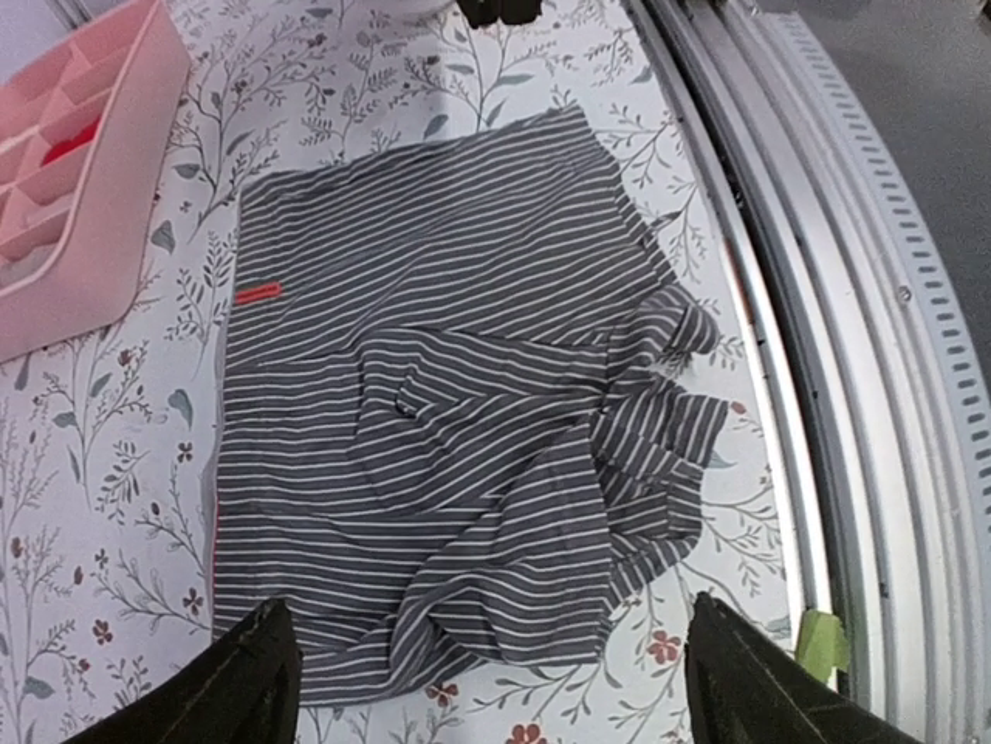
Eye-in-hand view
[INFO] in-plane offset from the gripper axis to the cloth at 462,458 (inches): left: 0.6, then down: 2.3
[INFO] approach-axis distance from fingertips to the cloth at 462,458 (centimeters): 14.0
